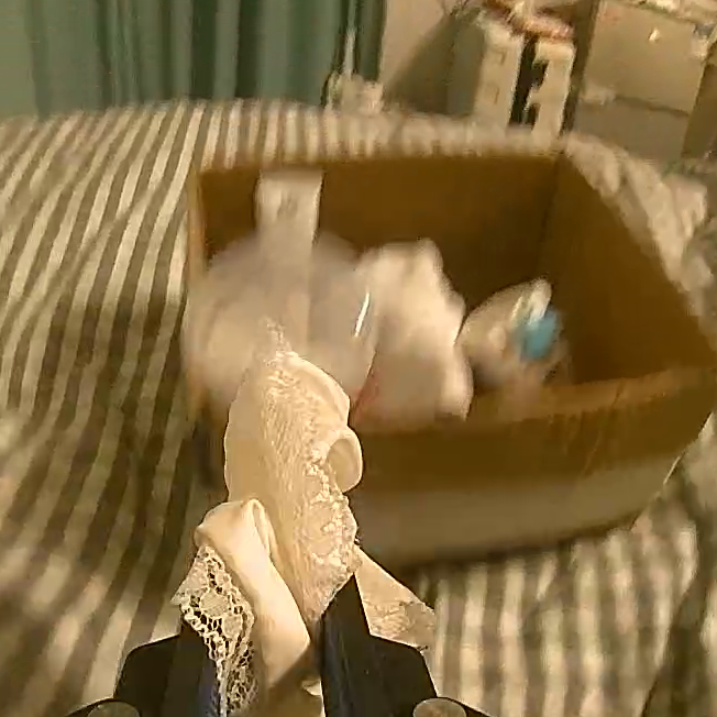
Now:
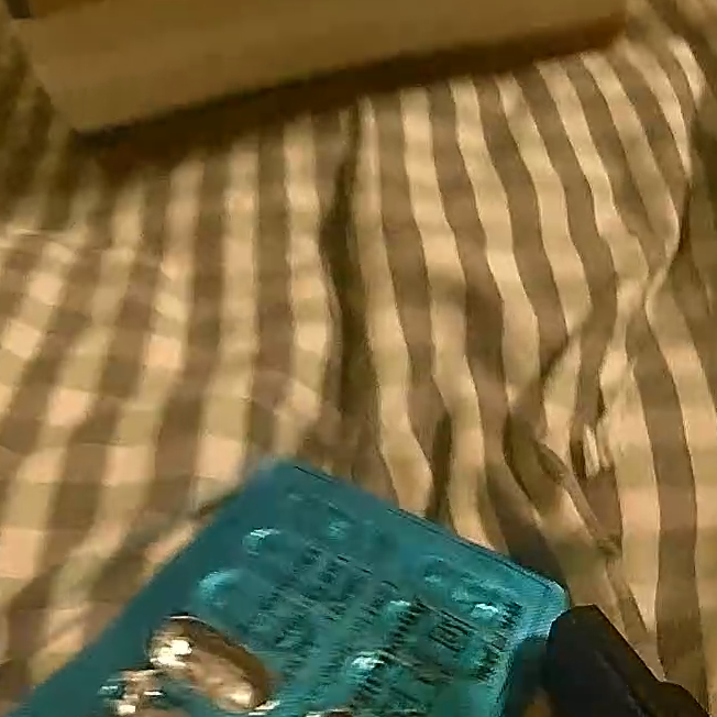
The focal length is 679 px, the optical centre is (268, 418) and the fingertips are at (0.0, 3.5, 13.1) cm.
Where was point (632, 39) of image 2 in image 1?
[653, 516]
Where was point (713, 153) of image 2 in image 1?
[683, 646]
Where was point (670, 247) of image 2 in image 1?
out of view
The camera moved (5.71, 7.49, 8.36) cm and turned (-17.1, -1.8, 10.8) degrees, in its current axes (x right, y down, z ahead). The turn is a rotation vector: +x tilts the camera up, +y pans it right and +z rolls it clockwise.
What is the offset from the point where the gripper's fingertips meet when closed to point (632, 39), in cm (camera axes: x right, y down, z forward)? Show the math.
Match in image 1: (653, 516)
Lens distortion: too large to triangulate
Estimated depth ≈ 20.8 cm
Right of the camera ≈ 14.4 cm
Down from the camera ≈ -15.0 cm
From the fingertips = (right, down, depth) - fingertips = (14.4, -15.0, 20.8) - (0.0, 3.5, 13.1) = (14.4, -18.5, 7.7) cm
Between the fingers? no
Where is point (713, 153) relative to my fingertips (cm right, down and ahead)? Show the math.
Match in image 1: (683, 646)
Lens distortion: too large to triangulate
Estimated depth ≈ 17.1 cm
Right of the camera ≈ 14.3 cm
Down from the camera ≈ -8.5 cm
From the fingertips = (right, down, depth) - fingertips = (14.3, -8.5, 17.1) - (0.0, 3.5, 13.1) = (14.3, -12.0, 4.0) cm
Between the fingers? no
